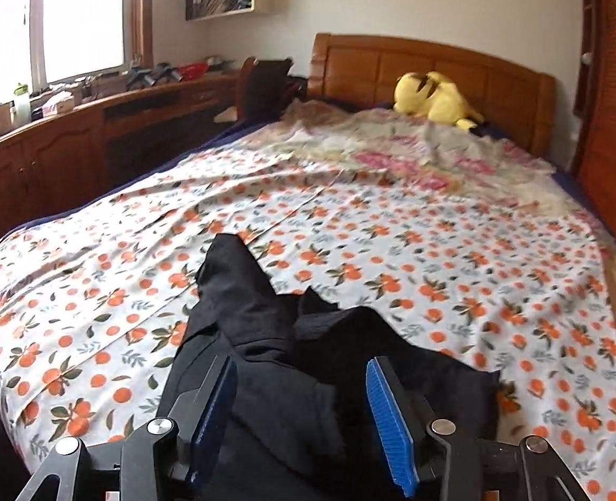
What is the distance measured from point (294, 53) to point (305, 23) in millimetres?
229

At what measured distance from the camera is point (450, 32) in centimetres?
151.6

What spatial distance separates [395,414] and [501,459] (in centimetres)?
3.2

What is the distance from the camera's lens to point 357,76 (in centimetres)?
179.9

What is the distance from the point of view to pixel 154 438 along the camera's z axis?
0.065 metres

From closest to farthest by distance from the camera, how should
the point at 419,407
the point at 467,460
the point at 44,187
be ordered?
the point at 467,460
the point at 419,407
the point at 44,187

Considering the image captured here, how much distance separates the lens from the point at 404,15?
1.585 metres

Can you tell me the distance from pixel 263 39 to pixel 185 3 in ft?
2.075

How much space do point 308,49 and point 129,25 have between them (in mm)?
1157

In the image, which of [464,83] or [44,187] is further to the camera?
[464,83]

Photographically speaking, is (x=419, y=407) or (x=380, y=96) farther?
(x=380, y=96)

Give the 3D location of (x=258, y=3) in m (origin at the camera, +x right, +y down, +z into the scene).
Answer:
(-0.314, -1.597, 1.758)

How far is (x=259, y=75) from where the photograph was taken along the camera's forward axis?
143.9 centimetres

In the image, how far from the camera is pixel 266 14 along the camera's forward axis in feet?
6.299

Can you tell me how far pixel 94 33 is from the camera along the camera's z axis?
1325mm

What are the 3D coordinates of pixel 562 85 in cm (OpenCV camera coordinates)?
(140.9, -94.5, 132.6)

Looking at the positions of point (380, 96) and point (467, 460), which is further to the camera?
point (380, 96)

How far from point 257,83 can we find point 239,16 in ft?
3.488

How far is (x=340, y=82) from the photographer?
6.054 ft

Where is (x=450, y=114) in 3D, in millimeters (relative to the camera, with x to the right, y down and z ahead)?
(720, -700, 1531)

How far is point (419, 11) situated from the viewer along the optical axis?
1534mm

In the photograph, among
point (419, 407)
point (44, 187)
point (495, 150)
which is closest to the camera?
point (419, 407)

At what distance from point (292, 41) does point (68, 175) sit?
1.670 m
